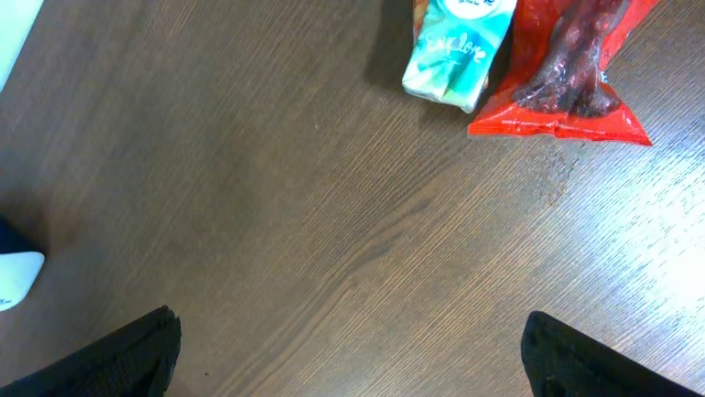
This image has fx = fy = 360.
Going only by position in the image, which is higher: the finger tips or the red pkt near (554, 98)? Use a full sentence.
In the image, the red pkt near (554, 98) appears higher than the finger tips.
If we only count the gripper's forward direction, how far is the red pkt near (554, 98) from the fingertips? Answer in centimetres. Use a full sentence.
The gripper's remaining advance to be level with the red pkt near (554, 98) is 15.6 centimetres.
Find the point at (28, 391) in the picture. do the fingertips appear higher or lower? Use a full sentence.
The fingertips are higher in the picture.
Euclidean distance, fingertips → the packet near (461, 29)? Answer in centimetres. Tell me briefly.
The packet near (461, 29) sits 21.3 centimetres from the gripper's fingertips.
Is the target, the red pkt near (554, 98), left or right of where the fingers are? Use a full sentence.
With respect to the fingers, the red pkt near (554, 98) is located on the right.
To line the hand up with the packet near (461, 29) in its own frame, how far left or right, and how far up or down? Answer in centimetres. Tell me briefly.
Go 7.2 centimetres right and 7.5 centimetres up.
